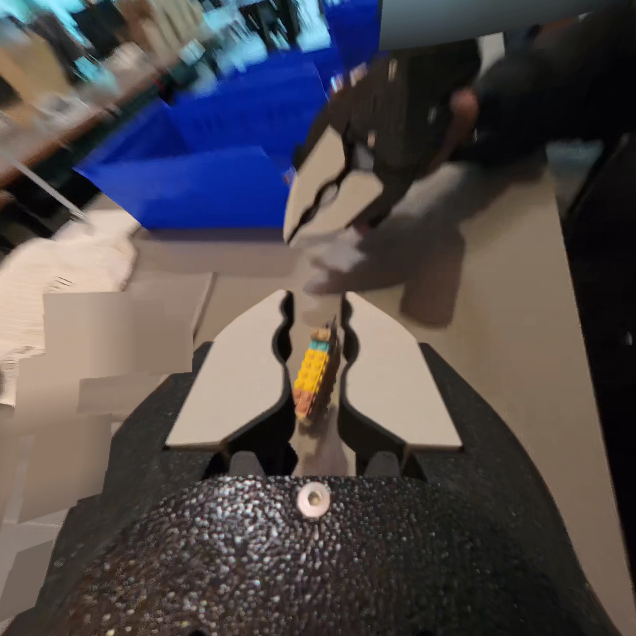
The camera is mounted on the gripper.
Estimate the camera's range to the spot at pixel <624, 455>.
~165 mm

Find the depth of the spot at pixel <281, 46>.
~3344 mm

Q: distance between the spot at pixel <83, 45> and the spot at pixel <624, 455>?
~3566 mm

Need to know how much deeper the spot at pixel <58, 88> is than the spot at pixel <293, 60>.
~758 mm

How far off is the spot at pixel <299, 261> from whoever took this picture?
~317 mm

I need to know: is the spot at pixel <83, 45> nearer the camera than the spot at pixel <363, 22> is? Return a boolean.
false

